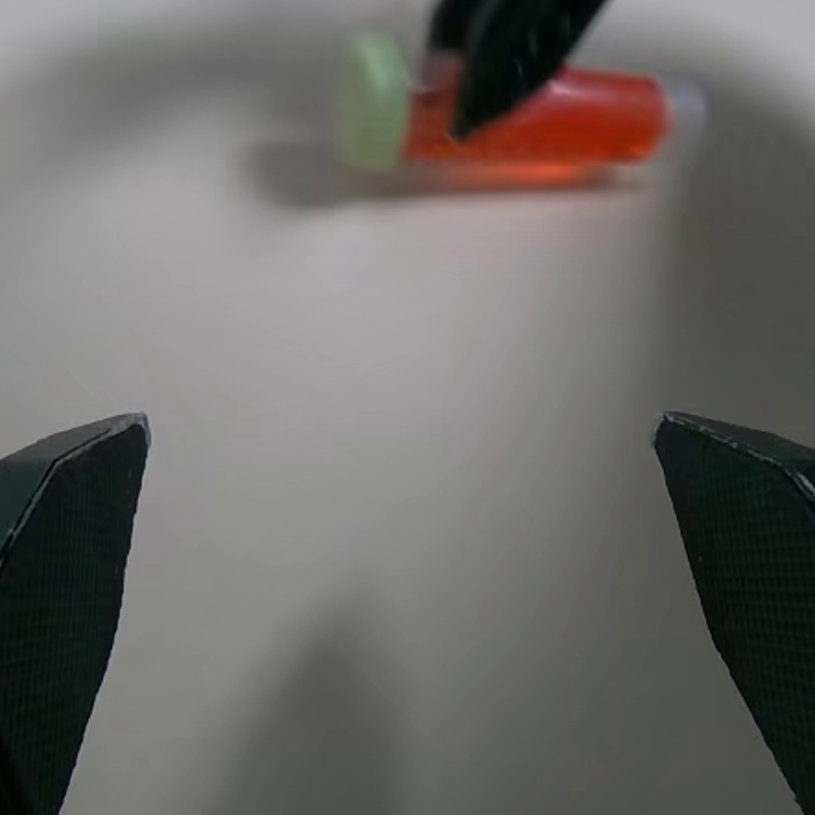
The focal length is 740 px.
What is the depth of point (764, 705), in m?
0.075
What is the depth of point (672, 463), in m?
0.097
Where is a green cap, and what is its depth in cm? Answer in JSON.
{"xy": [377, 87], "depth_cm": 20.2}
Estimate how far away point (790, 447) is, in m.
0.078
